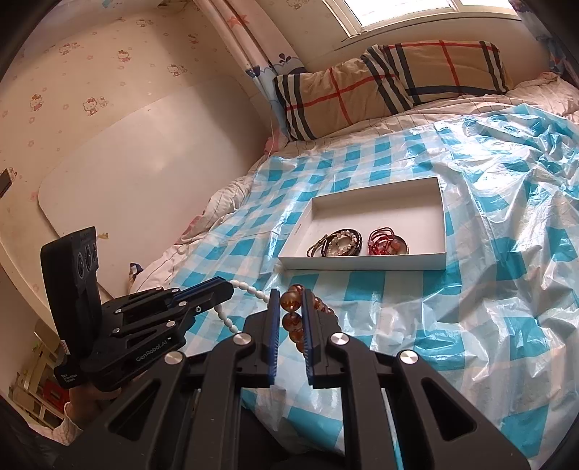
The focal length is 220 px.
Does pixel (315, 93) appear deeper in the image than pixel (122, 154)?
yes

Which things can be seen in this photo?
A black gripper, a checked plastic sheet, a shallow white tray, strings of beads, bangle-like loops, plaid pillows, a curtain and a window are in view.

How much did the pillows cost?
Can't tell from the photo.

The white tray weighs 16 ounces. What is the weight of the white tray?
The white tray weighs 16 ounces.

Which of pixel (321, 175) and pixel (167, 196) is at the greater distance from the camera? Answer in a sentence.
Pixel (167, 196) is further away.

pixel (404, 208) vs pixel (149, 321), which is further away
Answer in a sentence.
I'd go with pixel (404, 208).

Camera distance of the white board at (145, 174)? Tell me briefly.
77.2 cm, roughly.

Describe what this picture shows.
A black robotic gripper is near some brown beads over a bed-like surface covered with a shiny checked sheet, with a white tray of dark and red loops and plaid pillows beyond.

